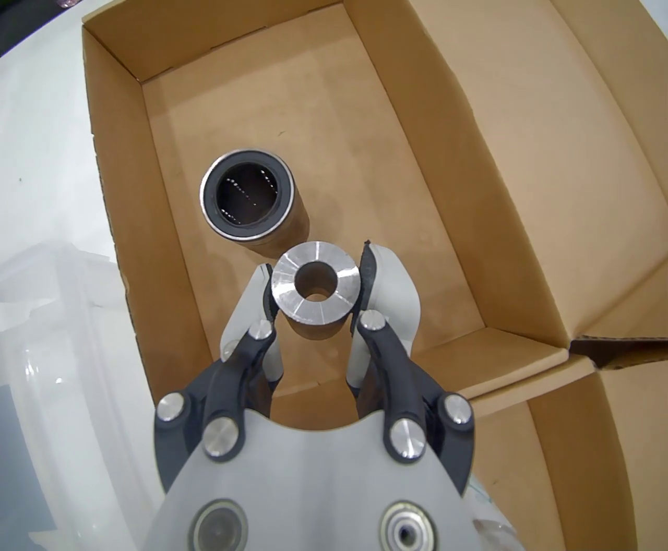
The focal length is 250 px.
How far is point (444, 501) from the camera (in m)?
0.046
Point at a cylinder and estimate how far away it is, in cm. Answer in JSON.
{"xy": [251, 203], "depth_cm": 15.2}
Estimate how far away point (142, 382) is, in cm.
12.4
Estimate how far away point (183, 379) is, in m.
0.149
